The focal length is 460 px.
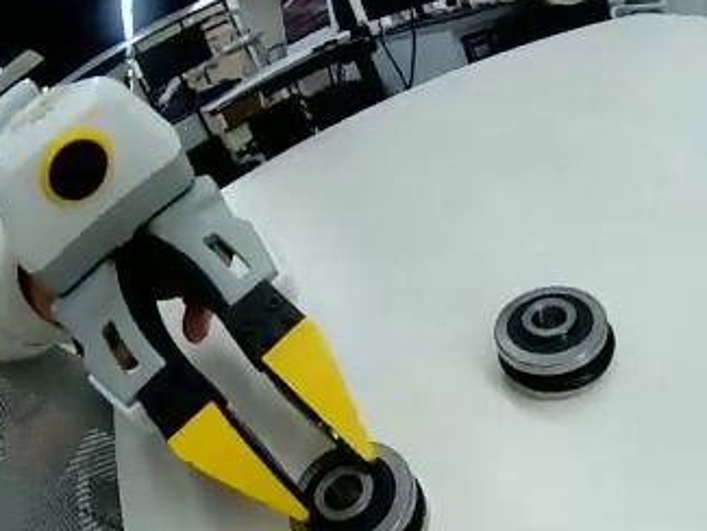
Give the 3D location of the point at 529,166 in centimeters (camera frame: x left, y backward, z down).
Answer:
(-12.2, -30.2, -7.3)

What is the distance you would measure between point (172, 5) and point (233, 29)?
0.88m

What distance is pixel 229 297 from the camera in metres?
0.15

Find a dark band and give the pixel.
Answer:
[553, 375]

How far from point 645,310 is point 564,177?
0.450 feet

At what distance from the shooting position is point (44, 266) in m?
0.12

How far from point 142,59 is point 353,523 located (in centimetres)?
392.6

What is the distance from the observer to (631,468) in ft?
0.36

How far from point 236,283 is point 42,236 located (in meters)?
0.07

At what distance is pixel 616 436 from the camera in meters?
0.12

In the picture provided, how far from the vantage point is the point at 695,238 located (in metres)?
0.18

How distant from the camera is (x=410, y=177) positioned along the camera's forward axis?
1.190 ft

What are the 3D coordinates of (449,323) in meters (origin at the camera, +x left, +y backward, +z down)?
(-0.042, -0.199, 0.025)

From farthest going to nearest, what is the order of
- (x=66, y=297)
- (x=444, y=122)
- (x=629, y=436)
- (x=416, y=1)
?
(x=416, y=1) > (x=444, y=122) > (x=66, y=297) > (x=629, y=436)

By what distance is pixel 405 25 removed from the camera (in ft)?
7.46

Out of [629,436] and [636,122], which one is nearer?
[629,436]

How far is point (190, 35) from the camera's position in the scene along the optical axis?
129.37 inches

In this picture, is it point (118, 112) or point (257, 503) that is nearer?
point (118, 112)
